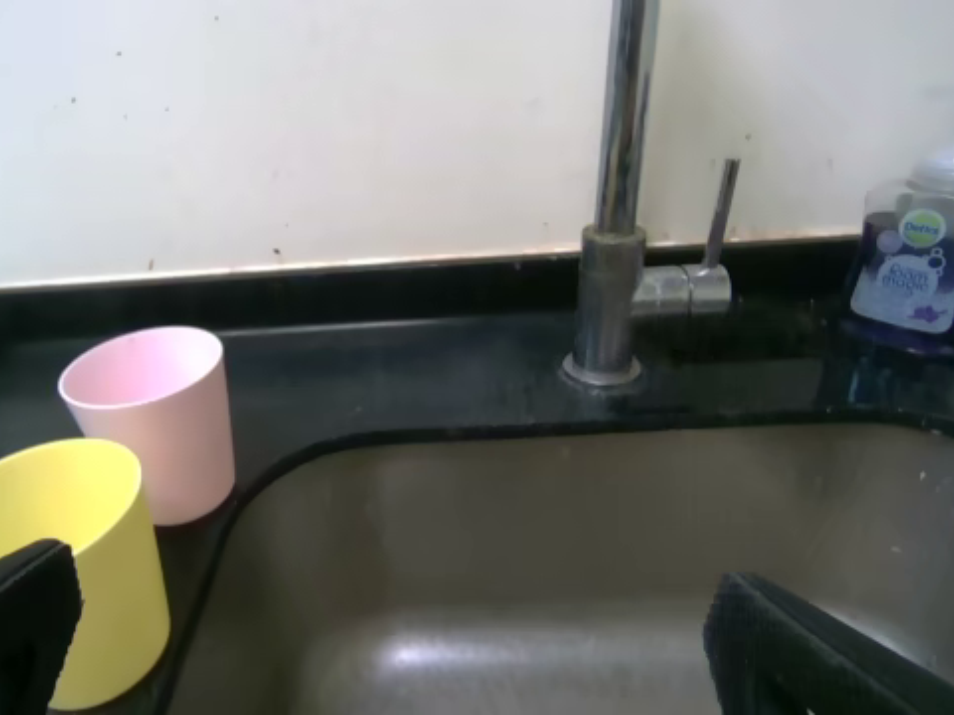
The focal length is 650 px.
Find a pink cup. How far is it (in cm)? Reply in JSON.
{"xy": [142, 418], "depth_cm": 29.3}
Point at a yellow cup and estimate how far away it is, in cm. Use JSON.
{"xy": [62, 493], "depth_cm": 26.4}
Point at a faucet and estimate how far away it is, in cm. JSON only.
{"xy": [623, 288], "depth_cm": 38.6}
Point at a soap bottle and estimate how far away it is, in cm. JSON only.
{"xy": [945, 221], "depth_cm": 40.1}
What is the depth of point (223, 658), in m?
0.310
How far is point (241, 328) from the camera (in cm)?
50.4
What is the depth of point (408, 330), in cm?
49.5
